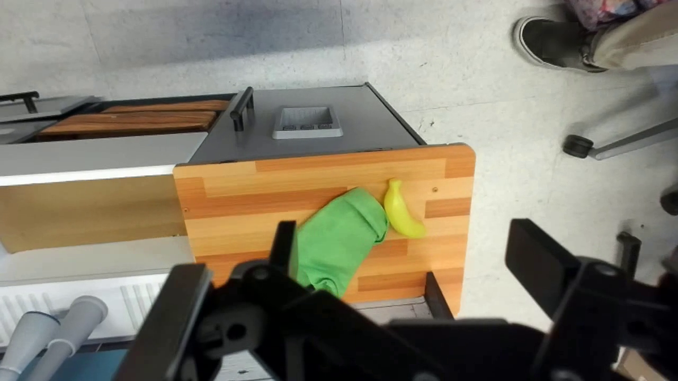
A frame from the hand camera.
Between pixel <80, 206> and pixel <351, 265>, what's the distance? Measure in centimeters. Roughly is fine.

Approx. 43 centimetres.

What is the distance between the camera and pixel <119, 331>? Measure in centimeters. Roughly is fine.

Approx. 61 centimetres.

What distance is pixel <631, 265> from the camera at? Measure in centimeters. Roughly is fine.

Approx. 125 centimetres.

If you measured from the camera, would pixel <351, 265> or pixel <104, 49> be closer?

Pixel <351, 265>.

